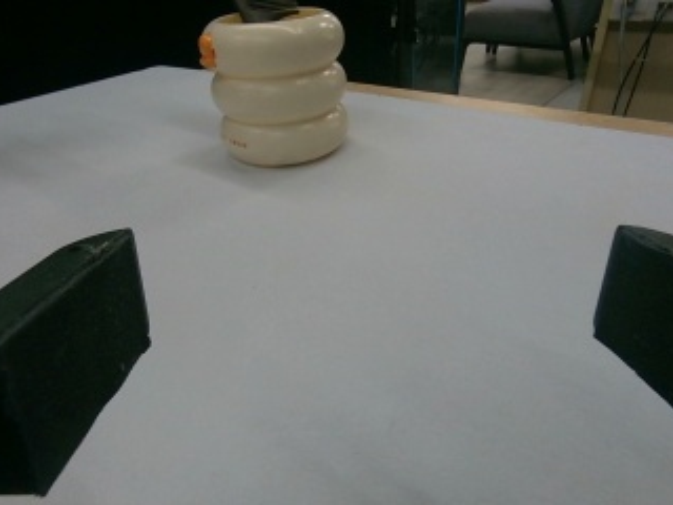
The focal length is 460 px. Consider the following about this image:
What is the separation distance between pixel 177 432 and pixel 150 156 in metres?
0.285

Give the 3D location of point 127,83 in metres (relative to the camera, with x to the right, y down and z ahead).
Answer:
(-0.285, -0.231, 0.620)

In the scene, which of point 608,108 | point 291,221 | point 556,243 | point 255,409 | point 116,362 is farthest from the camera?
point 608,108

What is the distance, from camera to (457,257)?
0.238m

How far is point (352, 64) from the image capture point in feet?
4.933

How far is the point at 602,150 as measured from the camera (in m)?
0.337

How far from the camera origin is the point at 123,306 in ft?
0.261

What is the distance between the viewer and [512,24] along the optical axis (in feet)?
9.805

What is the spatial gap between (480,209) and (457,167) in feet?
0.214

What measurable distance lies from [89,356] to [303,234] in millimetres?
199

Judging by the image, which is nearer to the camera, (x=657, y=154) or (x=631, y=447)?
(x=631, y=447)

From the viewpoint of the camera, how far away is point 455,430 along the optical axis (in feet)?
0.508

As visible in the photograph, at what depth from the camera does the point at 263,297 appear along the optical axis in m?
0.221

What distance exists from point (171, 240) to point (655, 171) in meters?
0.316

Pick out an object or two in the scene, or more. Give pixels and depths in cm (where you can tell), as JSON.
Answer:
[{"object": "pot", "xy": [278, 87], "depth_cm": 31.2}, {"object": "utensil", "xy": [263, 9]}]

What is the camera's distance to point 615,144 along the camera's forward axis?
34.5 cm

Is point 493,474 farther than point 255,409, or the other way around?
point 255,409

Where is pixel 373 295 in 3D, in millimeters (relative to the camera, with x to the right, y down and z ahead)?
(17, 20, 216)
